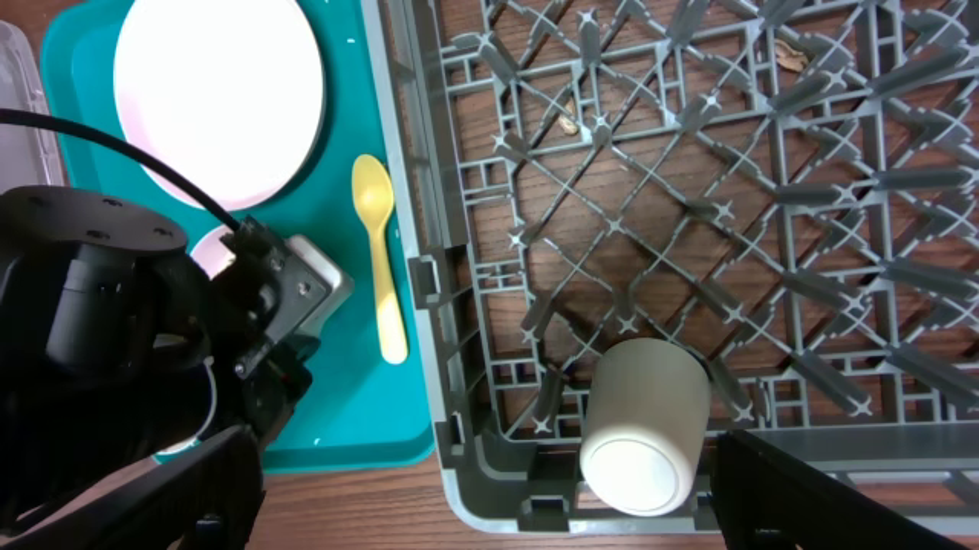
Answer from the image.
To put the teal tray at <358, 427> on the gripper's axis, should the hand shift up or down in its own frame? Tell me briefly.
Move the gripper down.
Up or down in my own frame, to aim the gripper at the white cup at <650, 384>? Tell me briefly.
Move down.
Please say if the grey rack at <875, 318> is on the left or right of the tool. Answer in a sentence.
In this image, the grey rack at <875, 318> sits on the gripper's right.
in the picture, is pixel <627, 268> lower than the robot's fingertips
No.
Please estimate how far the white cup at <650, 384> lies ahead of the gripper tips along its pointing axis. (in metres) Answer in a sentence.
The approach-axis offset between the TCP and the white cup is 0.154 m.
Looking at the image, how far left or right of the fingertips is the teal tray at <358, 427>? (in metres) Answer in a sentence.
With respect to the gripper tips, the lateral displacement of the teal tray is 0.107 m to the left.
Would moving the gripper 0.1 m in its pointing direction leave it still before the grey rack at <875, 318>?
yes
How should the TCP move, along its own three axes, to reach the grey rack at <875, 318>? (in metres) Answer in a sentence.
Shift 0.240 m to the right, 0.080 m down and 0.194 m forward.
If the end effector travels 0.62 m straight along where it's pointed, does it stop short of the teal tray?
no
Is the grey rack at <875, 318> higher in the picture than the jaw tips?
Yes.
